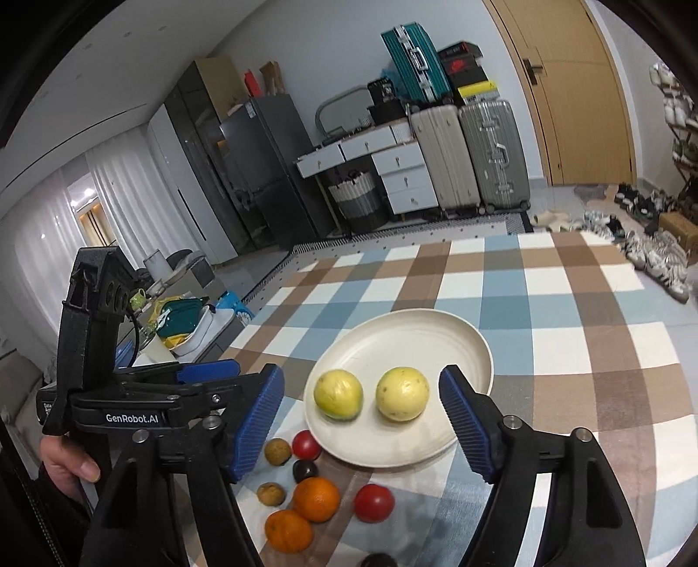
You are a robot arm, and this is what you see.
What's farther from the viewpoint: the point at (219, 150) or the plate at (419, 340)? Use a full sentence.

Between the point at (219, 150) and the plate at (419, 340), the object deeper in the scene is the point at (219, 150).

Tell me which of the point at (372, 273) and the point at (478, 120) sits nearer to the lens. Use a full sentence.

Looking at the point at (372, 273) and the point at (478, 120), what sits nearer the lens is the point at (372, 273).

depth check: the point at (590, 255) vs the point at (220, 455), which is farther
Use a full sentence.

In terms of distance to the camera, between the point at (590, 255) and the point at (220, 455) the larger belongs to the point at (590, 255).

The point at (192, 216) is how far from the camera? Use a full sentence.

The distance from the camera to the point at (192, 216) is 139.0 inches.

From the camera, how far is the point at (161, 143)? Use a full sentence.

The point at (161, 143) lies at roughly 109.1 inches from the camera.

